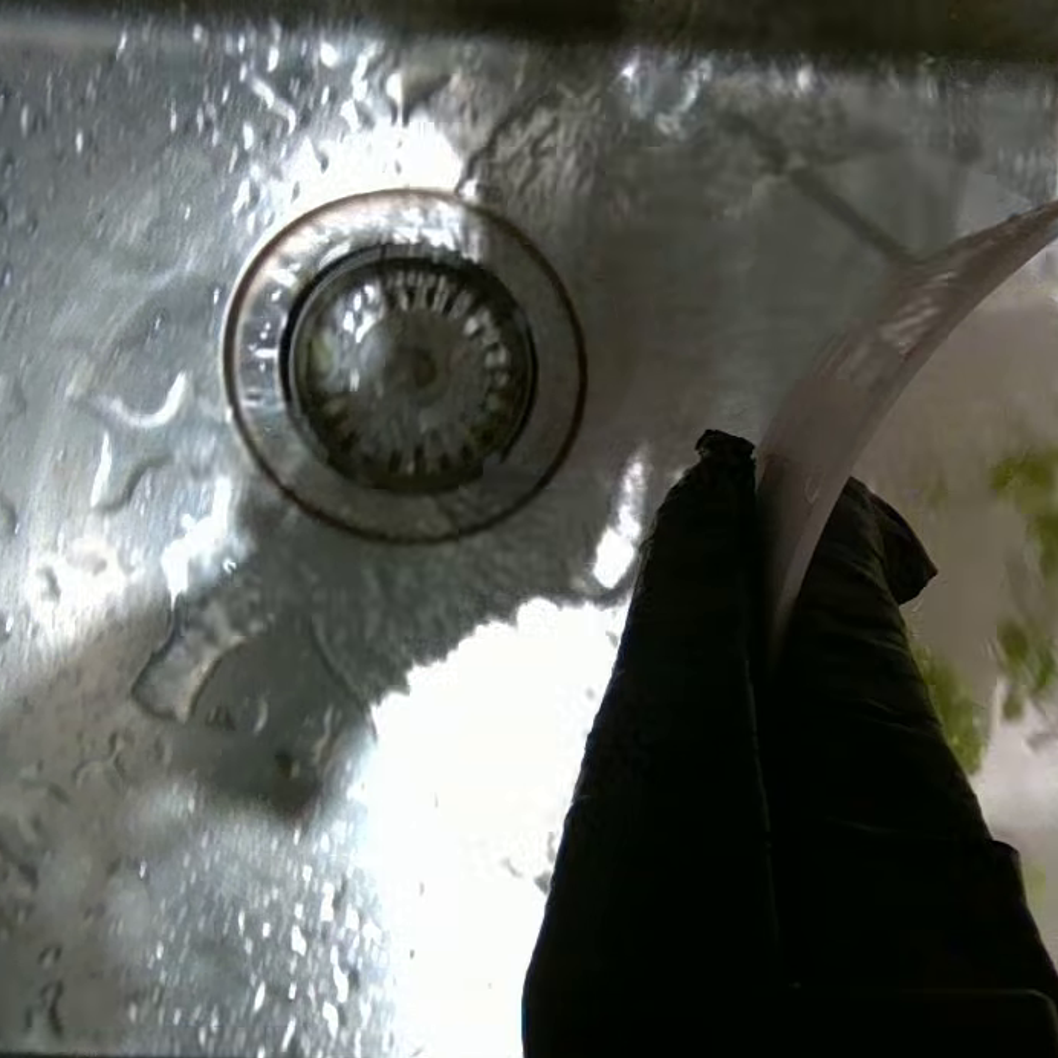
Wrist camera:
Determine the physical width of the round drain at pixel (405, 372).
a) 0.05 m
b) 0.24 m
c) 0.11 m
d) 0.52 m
c
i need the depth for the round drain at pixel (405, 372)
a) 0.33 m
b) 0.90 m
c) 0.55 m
a
